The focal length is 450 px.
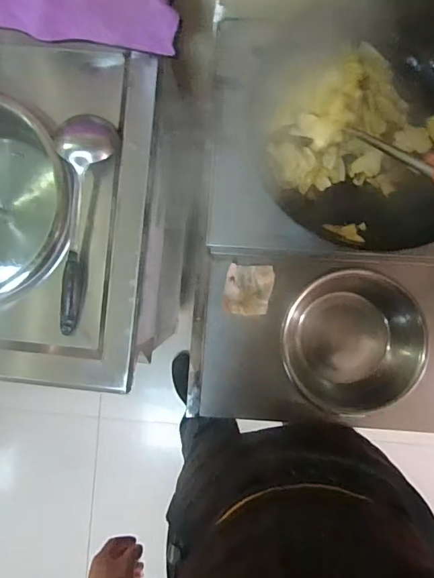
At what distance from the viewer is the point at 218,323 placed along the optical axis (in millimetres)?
871

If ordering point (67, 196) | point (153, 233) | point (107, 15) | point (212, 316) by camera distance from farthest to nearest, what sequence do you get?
1. point (212, 316)
2. point (153, 233)
3. point (67, 196)
4. point (107, 15)

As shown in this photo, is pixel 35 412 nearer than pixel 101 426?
No

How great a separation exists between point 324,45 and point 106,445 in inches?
52.85

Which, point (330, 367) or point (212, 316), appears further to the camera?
point (330, 367)

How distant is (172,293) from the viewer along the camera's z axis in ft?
4.018

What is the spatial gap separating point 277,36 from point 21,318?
4.300 ft

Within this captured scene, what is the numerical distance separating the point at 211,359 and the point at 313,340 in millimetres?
223

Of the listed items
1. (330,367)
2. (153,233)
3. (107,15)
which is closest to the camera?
(107,15)

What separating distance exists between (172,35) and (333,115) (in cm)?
24.6

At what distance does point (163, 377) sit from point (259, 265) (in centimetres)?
92.5

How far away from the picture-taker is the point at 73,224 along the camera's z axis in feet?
2.285

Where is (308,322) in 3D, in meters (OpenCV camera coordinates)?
(0.187, 0.068, 0.923)

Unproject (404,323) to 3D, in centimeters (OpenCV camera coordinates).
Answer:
(35.7, 6.6, 85.4)

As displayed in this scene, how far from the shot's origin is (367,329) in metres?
0.958

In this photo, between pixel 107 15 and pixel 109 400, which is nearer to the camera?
pixel 107 15

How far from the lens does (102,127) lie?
0.711m

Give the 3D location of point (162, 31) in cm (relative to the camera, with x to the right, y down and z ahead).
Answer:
(-7.3, -34.8, 60.4)

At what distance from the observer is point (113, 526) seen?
4.912 feet

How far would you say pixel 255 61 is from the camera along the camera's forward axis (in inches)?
28.90

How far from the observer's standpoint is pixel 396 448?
910 millimetres

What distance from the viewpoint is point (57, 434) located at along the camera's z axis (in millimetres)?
2276

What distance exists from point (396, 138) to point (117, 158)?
1.519ft
